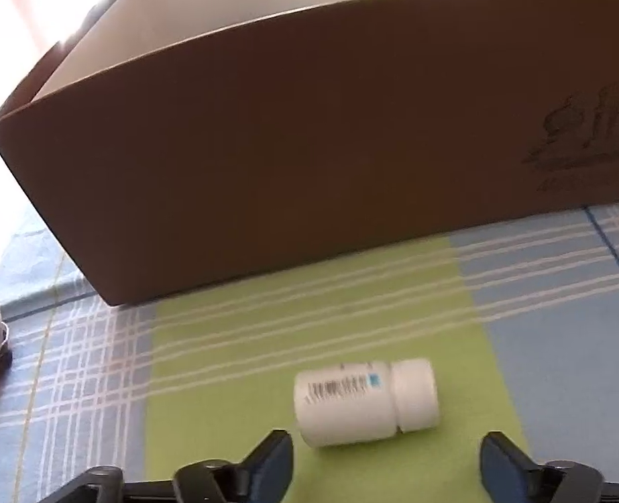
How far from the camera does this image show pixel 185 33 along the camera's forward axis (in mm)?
379

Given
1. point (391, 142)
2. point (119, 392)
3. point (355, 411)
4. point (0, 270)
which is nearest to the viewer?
point (355, 411)

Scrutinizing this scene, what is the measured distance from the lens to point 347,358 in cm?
20.0

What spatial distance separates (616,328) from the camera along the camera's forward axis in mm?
177

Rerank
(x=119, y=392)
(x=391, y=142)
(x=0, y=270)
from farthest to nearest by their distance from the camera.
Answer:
(x=0, y=270) → (x=119, y=392) → (x=391, y=142)

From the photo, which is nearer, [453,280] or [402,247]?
[453,280]

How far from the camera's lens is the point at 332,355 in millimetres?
202

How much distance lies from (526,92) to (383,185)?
0.07m

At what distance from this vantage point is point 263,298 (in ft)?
0.76

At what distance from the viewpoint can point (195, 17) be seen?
369 millimetres

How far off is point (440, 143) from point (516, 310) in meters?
0.08

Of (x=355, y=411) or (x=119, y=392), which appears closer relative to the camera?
(x=355, y=411)

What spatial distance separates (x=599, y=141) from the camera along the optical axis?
195 mm

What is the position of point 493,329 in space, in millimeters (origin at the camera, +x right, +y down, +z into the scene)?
(74, 31, 193)

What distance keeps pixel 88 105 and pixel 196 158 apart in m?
0.05

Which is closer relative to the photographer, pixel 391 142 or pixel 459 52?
pixel 459 52

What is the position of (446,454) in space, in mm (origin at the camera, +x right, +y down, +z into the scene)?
(47, 71, 161)

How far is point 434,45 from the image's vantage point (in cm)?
16.2

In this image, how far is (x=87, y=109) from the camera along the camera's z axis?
0.552 feet

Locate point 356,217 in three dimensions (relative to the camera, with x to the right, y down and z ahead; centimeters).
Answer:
(2.1, -1.5, 22.2)

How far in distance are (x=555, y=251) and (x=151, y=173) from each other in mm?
180

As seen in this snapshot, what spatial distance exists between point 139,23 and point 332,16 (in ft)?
0.86

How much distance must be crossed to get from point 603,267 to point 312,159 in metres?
0.14
